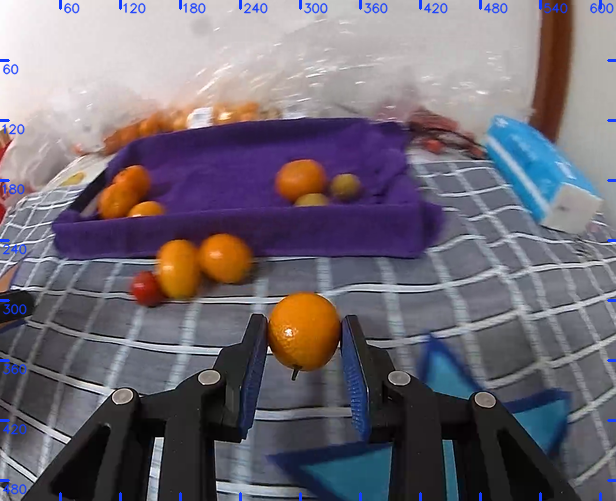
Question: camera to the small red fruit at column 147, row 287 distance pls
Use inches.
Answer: ~6.7 inches

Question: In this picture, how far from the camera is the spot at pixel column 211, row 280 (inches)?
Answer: ~7.7 inches

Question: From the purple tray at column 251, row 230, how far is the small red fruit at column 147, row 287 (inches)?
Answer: ~3.3 inches

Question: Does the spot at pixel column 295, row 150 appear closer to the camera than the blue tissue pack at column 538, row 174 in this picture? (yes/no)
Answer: no

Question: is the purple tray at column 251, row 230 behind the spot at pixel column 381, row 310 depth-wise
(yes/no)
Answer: yes

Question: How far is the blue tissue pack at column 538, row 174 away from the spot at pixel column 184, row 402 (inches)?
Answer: ~12.8 inches

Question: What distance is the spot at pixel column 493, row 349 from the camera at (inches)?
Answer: ~5.4 inches

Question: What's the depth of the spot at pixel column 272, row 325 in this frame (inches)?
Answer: ~4.4 inches

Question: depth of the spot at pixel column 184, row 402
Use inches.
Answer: ~2.5 inches

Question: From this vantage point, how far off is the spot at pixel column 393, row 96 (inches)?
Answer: ~13.8 inches

